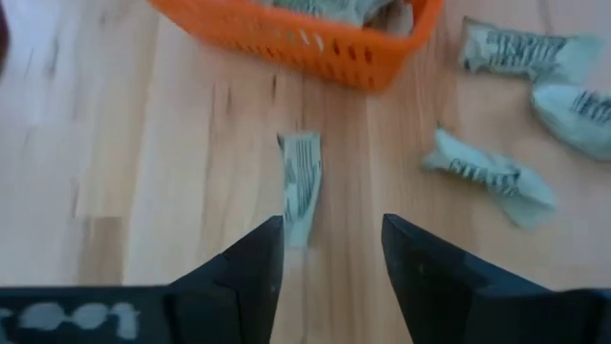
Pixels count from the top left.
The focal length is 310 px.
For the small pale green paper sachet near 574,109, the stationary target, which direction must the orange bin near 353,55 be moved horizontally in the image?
Right
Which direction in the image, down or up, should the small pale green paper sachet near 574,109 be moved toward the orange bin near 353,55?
Up
